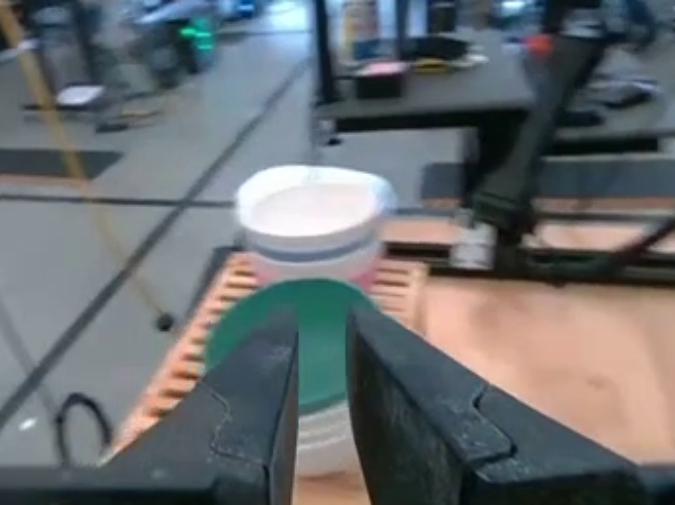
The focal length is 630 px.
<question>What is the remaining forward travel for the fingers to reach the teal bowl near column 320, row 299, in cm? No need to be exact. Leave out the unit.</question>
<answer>40</answer>
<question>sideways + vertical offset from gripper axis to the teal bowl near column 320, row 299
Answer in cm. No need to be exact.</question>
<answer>3 to the right, 20 down</answer>
